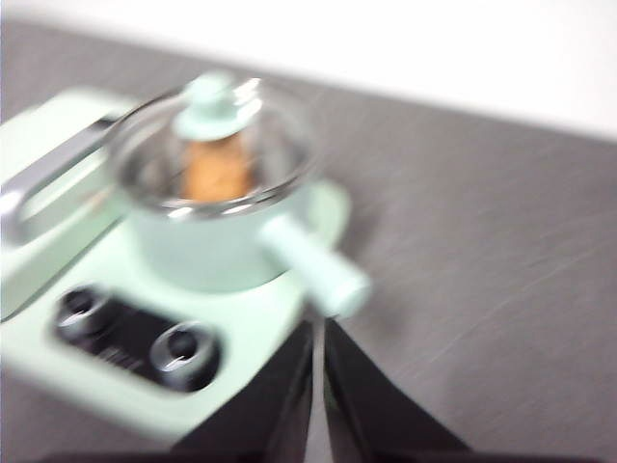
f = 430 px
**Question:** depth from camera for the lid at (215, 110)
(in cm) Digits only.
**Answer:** 31

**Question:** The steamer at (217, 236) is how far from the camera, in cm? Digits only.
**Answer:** 30

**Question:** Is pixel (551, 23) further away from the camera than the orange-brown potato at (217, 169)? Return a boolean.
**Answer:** True

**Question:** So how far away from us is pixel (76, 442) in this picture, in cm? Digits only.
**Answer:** 31

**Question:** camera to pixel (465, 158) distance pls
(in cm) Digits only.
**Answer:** 59

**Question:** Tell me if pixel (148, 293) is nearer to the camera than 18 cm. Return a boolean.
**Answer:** False

